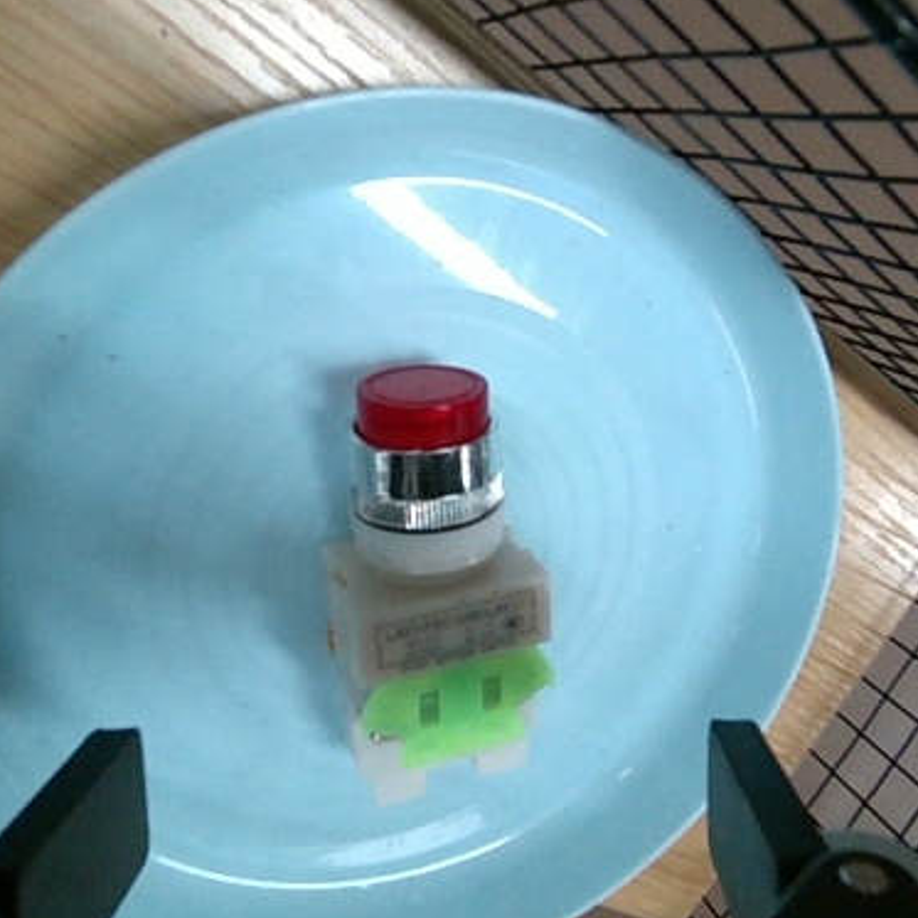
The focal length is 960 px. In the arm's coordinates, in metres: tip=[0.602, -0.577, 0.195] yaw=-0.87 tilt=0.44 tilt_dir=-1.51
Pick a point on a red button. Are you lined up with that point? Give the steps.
Red button: at (424, 582)
Going straight down, the gripper lands at: (421, 720)
Offset right in the image ≈ 0.003 m
Offset up in the image ≈ 0.025 m
Image right, in the arm's axes = (cos(yaw), sin(yaw)) = (cos(-0.87), sin(-0.87)) = (0.645, -0.764)
Image up, in the arm's axes = (-sin(yaw), cos(yaw)) = (0.764, 0.645)
Move = offset right · image right + offset up · image up = 0.003 · (0.645, -0.764) + 0.025 · (0.764, 0.645) = (0.021, 0.014) m
New position = tip + move = (0.602, -0.577) + (0.021, 0.014) = (0.623, -0.563) m
Distance to move = √(0.021² + 0.014²) = 0.025 m
Lined up (within 0.02 m)? 0.025 ≥ 0.02, so no
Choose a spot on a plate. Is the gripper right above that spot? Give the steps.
Plate: at (143, 424)
Going straight down, the gripper lands at: (421, 720)
Offset right in the image ≈ -0.040 m
Offset up in the image ≈ 0.052 m
Image right, in the arm's axes = (cos(yaw), sin(yaw)) = (cos(-0.87), sin(-0.87)) = (0.645, -0.764)
Image up, in the arm's axes = (-sin(yaw), cos(yaw)) = (0.764, 0.645)
Move = offset right · image right + offset up · image up = -0.040 · (0.645, -0.764) + 0.052 · (0.764, 0.645) = (0.014, 0.064) m
New position = tip + move = (0.602, -0.577) + (0.014, 0.064) = (0.616, -0.513) m
Distance to move = √(0.014² + 0.064²) = 0.066 m
Lined up (within 0.02 m)? 0.066 ≥ 0.02, so no
